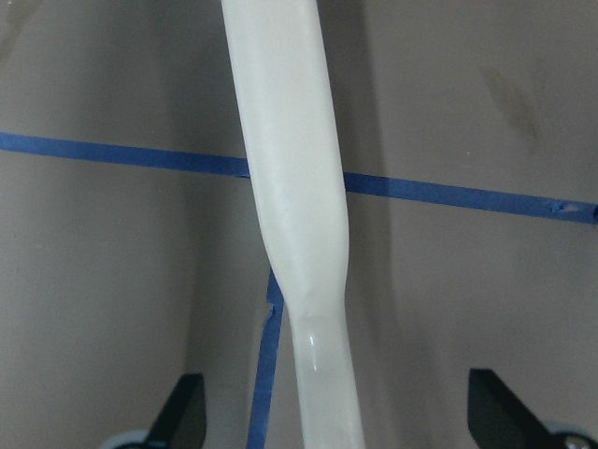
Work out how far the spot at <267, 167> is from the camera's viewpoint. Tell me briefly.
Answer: Looks like 17.6 cm.
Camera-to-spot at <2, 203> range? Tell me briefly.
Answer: Maybe 25.0 cm.
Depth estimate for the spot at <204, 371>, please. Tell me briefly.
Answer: It's about 24.0 cm away.
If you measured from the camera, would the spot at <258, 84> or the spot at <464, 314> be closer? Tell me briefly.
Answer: The spot at <258, 84> is in front.
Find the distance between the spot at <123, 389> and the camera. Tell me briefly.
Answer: Approximately 24.6 cm.
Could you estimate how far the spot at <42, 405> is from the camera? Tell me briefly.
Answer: Close to 25.3 cm.
